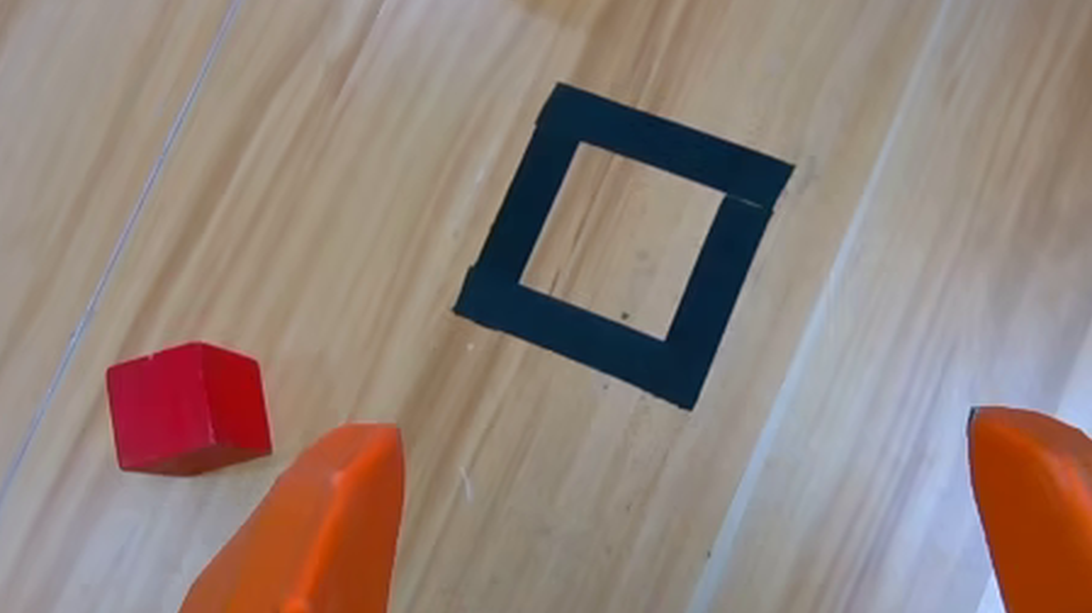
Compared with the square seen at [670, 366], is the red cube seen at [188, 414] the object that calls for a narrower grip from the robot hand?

yes

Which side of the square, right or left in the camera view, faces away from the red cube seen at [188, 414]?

right

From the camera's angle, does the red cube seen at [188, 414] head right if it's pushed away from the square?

no

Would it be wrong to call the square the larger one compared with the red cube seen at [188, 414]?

no

